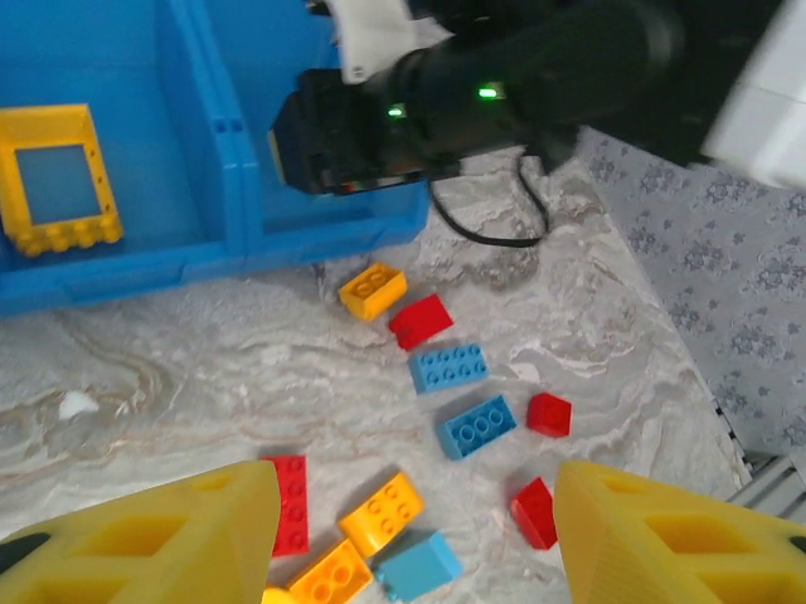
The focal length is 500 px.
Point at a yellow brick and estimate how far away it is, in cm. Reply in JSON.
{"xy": [387, 512], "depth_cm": 35.3}
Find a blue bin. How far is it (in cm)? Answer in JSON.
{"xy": [265, 43], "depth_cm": 45.0}
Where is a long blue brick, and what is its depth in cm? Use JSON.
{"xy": [418, 565], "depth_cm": 33.2}
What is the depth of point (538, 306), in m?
0.51
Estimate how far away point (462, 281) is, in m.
0.48
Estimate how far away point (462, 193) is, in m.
0.53
